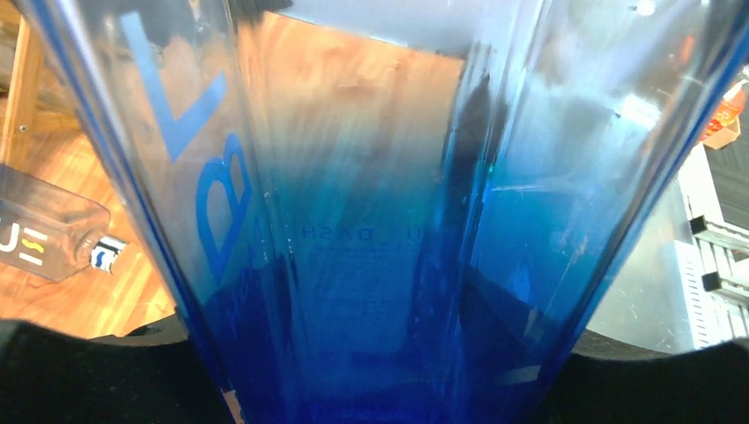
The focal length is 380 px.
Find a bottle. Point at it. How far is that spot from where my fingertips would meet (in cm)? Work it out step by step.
Where the fingertips would meet: at (379, 263), depth ≈ 14.9 cm
Bottle: at (56, 240), depth ≈ 31.7 cm
Ahead = object depth - fingertip depth = 31.7 - 14.9 = 16.8 cm
Right of the fingertips ≈ -27.3 cm
Down from the fingertips ≈ 0.2 cm
Straight-line distance = √(ahead² + right² + down²) = √(16.8² + (-27.3)² + 0.2²) = 32.1 cm
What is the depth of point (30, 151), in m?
0.44
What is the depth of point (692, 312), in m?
0.59
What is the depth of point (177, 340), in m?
0.06
